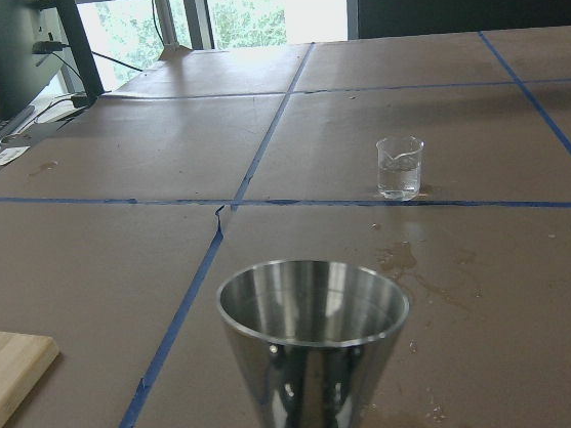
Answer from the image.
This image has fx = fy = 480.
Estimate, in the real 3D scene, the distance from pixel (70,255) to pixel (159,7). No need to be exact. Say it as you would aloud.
Ninety centimetres.
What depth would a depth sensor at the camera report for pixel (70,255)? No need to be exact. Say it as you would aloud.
Fifty centimetres.
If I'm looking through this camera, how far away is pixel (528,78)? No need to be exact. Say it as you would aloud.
Eighty-three centimetres.
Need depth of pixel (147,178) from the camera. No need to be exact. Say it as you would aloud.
Sixty-five centimetres.
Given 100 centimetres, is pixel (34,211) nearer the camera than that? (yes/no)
Yes.
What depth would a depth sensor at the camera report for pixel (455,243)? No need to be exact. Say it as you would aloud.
Forty-six centimetres.
